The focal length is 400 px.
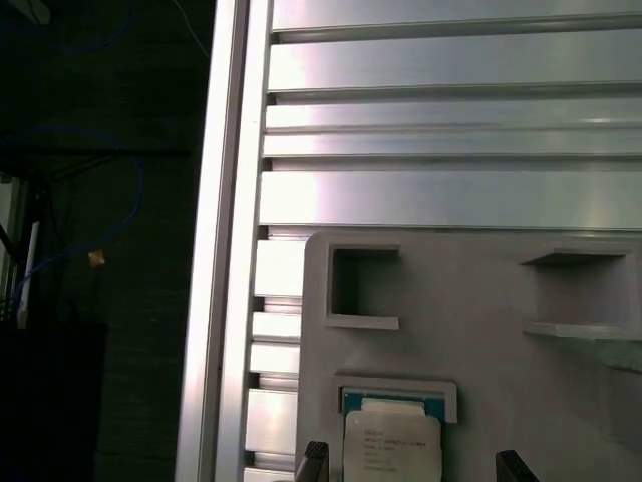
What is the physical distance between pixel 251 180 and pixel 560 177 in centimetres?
16.4

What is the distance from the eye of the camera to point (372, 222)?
0.210 metres

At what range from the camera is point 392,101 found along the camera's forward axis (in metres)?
0.218

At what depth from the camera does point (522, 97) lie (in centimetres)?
21.2

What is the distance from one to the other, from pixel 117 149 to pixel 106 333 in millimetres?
493

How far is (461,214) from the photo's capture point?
0.206m

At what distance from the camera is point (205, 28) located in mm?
1113

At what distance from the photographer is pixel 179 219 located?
3.410 ft

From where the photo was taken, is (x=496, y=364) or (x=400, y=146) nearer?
(x=496, y=364)

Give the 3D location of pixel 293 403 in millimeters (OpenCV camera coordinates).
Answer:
(-14, 81, 203)

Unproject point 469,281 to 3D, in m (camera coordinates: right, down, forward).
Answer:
(0.074, 0.018, 0.197)

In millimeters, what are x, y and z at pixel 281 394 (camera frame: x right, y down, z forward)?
(-20, 77, 204)

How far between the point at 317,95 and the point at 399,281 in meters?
0.113

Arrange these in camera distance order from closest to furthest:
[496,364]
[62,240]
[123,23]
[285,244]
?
[496,364] → [285,244] → [62,240] → [123,23]

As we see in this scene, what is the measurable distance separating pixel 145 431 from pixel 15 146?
87.2 cm

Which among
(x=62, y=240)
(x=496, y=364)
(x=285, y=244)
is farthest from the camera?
(x=62, y=240)

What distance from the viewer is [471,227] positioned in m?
0.204

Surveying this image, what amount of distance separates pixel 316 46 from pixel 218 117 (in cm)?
6.9

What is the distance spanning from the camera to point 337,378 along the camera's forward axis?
18.8 centimetres

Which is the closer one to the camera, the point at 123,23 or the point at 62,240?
the point at 62,240

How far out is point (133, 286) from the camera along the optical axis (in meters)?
1.027

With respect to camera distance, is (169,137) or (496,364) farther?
(169,137)

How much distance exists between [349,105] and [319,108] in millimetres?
17
